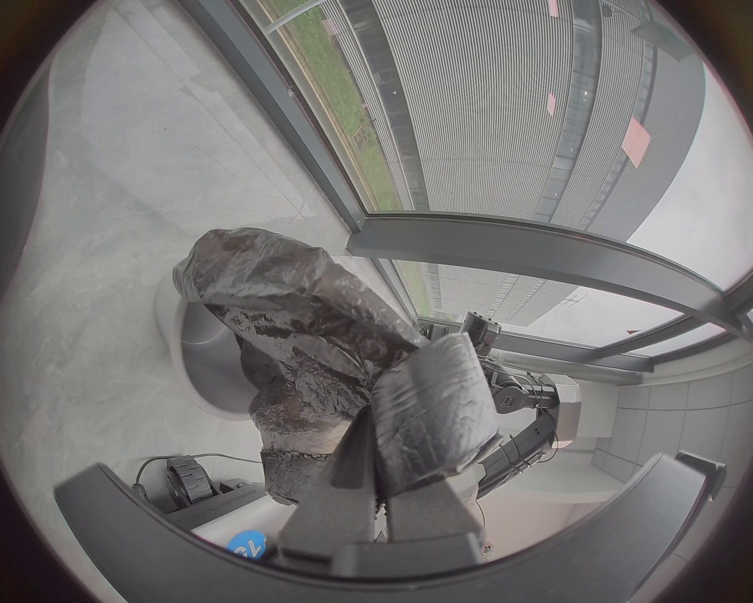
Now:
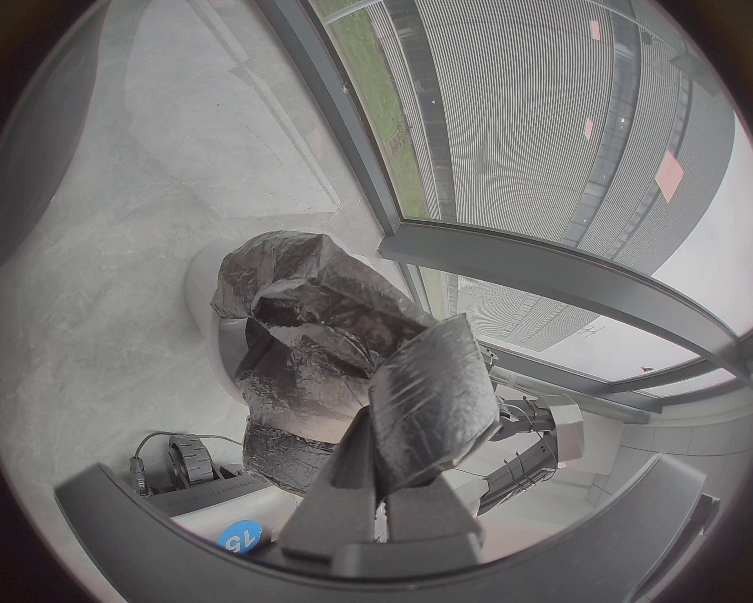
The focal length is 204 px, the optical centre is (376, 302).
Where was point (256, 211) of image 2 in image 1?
[215, 228]
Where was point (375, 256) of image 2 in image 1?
[344, 255]
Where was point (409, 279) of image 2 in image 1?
[383, 274]
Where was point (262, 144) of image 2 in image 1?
[213, 161]
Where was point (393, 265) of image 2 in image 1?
[364, 261]
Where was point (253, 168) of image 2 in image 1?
[206, 186]
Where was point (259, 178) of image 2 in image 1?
[213, 194]
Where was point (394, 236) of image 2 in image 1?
[361, 233]
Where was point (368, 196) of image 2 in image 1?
[328, 196]
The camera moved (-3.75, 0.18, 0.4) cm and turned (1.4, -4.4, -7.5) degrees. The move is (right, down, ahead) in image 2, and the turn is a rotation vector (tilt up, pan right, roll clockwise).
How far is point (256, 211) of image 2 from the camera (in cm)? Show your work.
Same point in image 1: (215, 228)
Lens distortion: too large to triangulate
Estimated depth ≈ 36.1 cm
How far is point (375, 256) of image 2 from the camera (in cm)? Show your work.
Same point in image 1: (344, 255)
Lens distortion: small
With the camera's turn undone = (344, 255) rotated by (-1.4, 4.4, 7.5) degrees = (366, 258)
Disparity in x = 366 - 375 = -9 px, too small to triangulate
Estimated depth ≈ 80.4 cm
